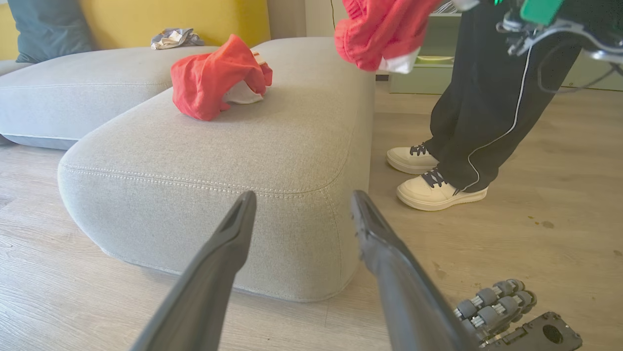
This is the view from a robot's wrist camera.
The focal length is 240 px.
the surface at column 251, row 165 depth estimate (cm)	34.4
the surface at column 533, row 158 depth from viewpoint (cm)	91.4
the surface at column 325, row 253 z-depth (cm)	35.5
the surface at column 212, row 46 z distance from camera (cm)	101.6
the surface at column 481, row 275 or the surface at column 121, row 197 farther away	surface at column 481, row 275
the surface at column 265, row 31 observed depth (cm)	121.3
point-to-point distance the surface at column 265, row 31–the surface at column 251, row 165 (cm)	114.1
